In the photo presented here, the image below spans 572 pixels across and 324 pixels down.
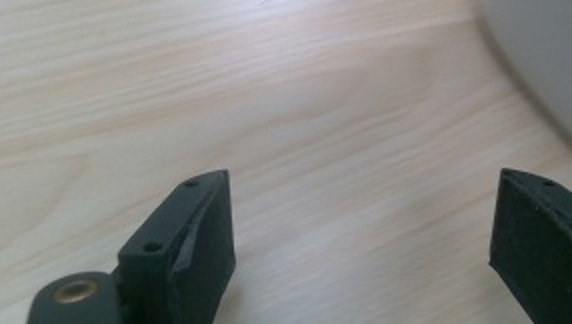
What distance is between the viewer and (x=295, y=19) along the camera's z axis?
0.20 m

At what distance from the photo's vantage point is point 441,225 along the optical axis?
0.15m

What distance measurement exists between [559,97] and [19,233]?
203mm

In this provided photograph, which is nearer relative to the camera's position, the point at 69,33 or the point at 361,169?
the point at 361,169

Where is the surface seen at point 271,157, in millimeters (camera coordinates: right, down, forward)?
(-5, -2, 161)

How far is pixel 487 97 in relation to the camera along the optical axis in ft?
0.59

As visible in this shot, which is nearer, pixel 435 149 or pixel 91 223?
pixel 91 223

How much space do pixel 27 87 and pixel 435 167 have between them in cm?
15.8

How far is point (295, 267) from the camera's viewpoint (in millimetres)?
139

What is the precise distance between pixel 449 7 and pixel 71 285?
0.21 metres

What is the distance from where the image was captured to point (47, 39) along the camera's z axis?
187mm

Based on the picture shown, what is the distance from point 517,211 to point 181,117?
12.2 centimetres

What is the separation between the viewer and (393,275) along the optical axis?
13.8cm

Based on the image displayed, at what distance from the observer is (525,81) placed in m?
0.18

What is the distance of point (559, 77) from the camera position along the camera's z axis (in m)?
0.17

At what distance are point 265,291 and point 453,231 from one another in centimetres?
6.8

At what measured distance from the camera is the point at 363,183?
156 mm

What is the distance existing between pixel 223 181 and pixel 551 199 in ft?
0.23

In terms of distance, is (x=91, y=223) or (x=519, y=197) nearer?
(x=519, y=197)

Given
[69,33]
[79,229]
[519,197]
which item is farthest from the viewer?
[69,33]

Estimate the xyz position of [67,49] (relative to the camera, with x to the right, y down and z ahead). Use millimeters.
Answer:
(-89, -46, 185)

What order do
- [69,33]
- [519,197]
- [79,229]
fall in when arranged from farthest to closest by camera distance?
[69,33] > [79,229] > [519,197]

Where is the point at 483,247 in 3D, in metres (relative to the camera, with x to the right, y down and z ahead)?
(0.068, 0.029, 0.144)
